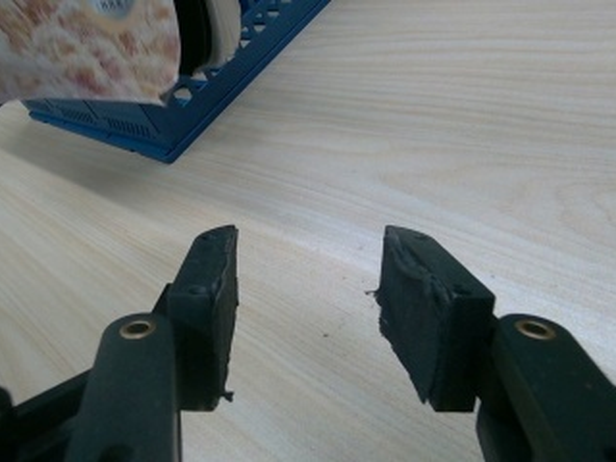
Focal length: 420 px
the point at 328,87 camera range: 283 millimeters
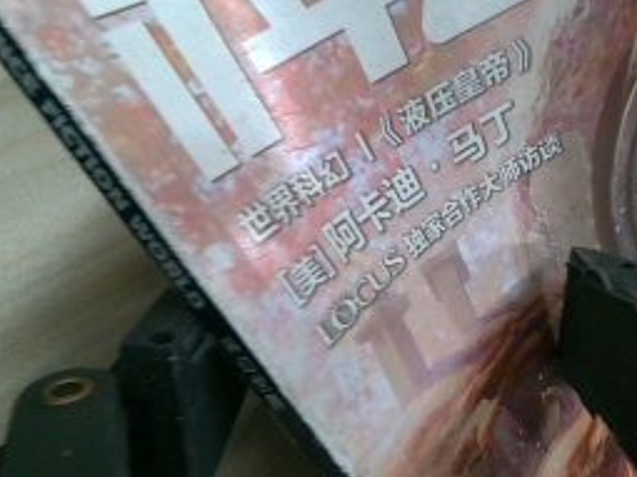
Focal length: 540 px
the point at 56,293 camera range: 119 millimeters
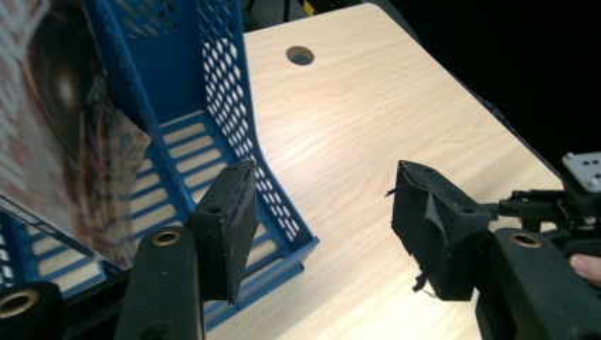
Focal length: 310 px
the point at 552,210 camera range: 337 millimeters
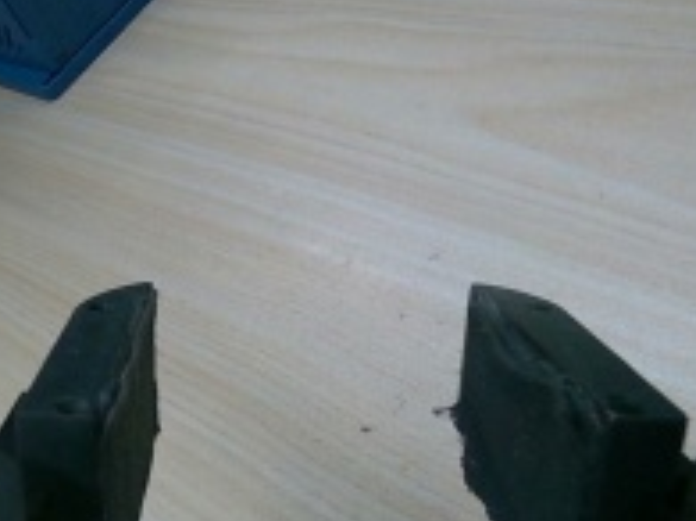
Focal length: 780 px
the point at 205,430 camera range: 168 millimeters
